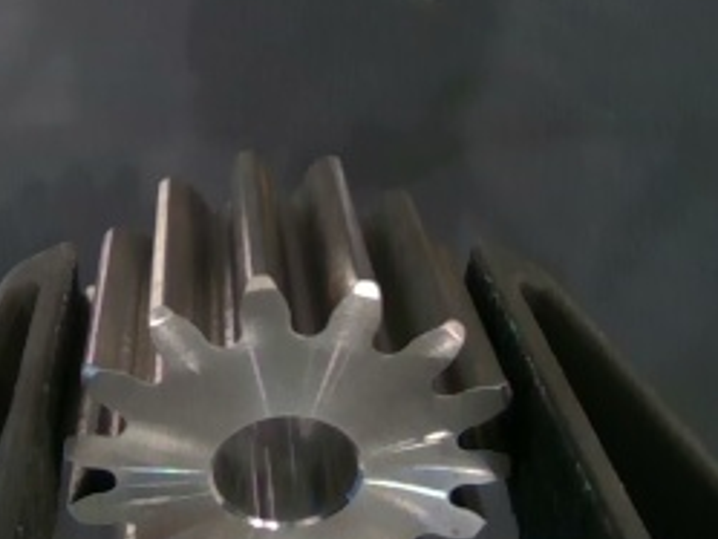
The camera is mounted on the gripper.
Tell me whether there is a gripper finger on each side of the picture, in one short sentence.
Yes, there is one on the left and one on the right.
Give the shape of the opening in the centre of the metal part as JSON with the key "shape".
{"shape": "round"}
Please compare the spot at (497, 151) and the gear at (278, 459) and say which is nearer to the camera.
gear at (278, 459)
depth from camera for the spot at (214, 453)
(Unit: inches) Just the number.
3.9
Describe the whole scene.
A shiny metal part with teeth around its edge and a hole through its middle sits between two dark gripper fingers. The background is a plain, dark grey surface, slightly blurry.
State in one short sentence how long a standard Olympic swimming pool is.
A standard Olympic swimming pool is 50 metres long.
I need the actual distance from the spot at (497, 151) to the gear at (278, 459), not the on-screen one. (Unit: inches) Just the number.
4.1
